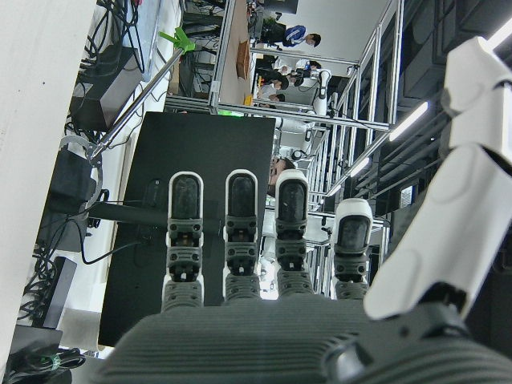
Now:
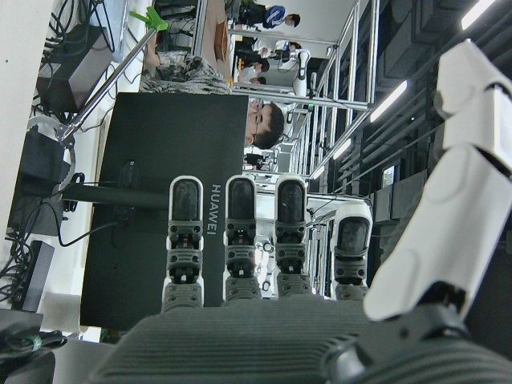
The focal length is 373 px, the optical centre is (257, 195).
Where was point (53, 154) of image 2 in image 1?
[81, 172]
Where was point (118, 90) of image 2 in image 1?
[145, 109]
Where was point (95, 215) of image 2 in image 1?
[118, 234]
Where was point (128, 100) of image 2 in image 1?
[155, 119]
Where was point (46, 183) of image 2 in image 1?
[73, 200]
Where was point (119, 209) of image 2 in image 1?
[142, 228]
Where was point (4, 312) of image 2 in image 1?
[25, 329]
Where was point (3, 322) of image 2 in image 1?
[24, 340]
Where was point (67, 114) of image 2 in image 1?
[95, 132]
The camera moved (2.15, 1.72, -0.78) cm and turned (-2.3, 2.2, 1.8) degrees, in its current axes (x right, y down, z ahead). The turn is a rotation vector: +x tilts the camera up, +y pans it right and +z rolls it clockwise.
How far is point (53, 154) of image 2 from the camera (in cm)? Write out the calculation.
Match in image 1: (81, 172)
Lens distortion: small
Corrected for the turn = (81, 172) rotated by (2.3, -2.2, -1.8) degrees = (62, 162)
Disparity in x = 62 − 53 = 9 px, too small to triangulate
Depth by eye ≈ 71.9 cm
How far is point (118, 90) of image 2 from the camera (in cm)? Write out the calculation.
Match in image 1: (145, 109)
Lens distortion: small
Corrected for the turn = (145, 109) rotated by (2.3, -2.2, -1.8) degrees = (125, 96)
Disparity in x = 125 − 118 = 7 px, too small to triangulate
Depth by eye ≈ 113.0 cm
